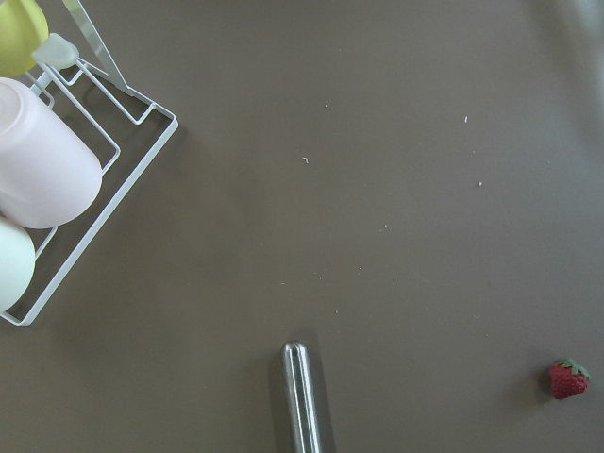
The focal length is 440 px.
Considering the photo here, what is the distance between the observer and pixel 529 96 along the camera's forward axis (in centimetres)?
47.1

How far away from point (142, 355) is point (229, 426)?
96 millimetres

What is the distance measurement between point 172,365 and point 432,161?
0.313m

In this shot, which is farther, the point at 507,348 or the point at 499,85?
the point at 499,85

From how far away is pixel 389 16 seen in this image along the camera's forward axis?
1.572ft

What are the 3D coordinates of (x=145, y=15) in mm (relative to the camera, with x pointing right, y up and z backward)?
(-162, 221, -453)

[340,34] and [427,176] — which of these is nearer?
[427,176]

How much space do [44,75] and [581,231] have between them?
544 millimetres

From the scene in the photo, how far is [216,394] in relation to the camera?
37.4 centimetres

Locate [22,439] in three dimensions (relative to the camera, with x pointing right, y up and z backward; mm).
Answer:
(-228, -171, -354)

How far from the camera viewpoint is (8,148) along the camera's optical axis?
9.78 inches

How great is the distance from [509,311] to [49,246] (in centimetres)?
42.5

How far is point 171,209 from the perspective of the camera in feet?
1.339

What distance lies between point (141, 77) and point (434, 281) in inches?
13.73

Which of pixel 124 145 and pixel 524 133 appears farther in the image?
pixel 524 133

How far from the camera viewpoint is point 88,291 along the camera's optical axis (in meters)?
0.385

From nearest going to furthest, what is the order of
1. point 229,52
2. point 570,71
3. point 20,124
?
point 20,124, point 229,52, point 570,71

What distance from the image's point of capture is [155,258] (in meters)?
0.397

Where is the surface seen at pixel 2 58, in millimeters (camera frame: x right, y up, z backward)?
(-223, 127, -324)

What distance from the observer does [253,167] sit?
0.424 m

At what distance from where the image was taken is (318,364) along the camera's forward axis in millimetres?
388

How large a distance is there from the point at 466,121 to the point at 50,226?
395 mm

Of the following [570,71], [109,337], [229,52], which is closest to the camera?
[109,337]
